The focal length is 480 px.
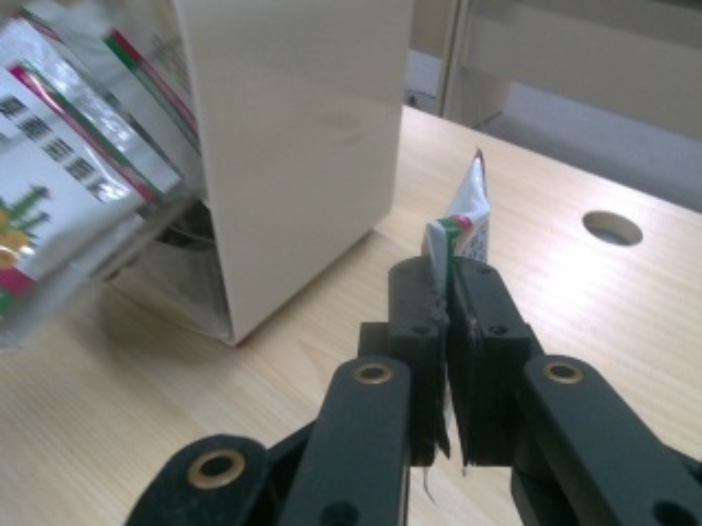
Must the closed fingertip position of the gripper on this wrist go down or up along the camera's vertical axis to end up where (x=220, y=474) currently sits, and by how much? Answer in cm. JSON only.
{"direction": "down", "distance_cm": 1.9}

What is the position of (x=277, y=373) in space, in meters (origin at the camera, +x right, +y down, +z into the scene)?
(-0.039, 0.059, 0.259)

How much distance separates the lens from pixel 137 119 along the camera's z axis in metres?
0.174

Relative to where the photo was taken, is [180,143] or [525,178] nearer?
[180,143]

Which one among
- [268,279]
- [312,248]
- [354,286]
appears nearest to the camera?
[268,279]

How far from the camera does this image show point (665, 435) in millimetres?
234

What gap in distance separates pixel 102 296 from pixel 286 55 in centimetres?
19.1

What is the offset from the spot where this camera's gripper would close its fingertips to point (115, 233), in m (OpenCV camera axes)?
(-0.101, -0.017, 0.063)

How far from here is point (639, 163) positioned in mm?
1824

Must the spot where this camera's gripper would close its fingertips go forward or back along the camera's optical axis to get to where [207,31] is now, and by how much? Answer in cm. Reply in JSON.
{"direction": "forward", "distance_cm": 4.8}

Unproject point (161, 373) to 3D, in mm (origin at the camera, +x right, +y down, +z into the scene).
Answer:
(-98, 58, 258)

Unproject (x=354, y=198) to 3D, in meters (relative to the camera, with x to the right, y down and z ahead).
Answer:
(0.003, -0.039, 0.290)

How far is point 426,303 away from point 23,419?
229 mm

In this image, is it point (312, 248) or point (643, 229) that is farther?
point (643, 229)

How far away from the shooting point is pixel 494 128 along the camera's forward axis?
1997 mm

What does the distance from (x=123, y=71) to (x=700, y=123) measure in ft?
5.269

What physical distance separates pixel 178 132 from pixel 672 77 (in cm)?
155.9

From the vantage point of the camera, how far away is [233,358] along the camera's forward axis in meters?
0.266

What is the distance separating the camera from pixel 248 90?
7.23 inches

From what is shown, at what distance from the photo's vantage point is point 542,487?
67mm

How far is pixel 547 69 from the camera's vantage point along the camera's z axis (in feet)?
4.881

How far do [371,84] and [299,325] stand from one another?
0.142 m

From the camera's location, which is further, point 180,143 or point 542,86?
point 542,86

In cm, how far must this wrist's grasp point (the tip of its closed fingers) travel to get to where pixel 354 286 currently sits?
20.3

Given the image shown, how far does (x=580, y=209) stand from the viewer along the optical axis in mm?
397

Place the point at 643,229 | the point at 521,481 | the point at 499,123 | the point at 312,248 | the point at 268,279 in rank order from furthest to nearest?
the point at 499,123, the point at 643,229, the point at 312,248, the point at 268,279, the point at 521,481

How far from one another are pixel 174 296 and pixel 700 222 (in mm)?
424
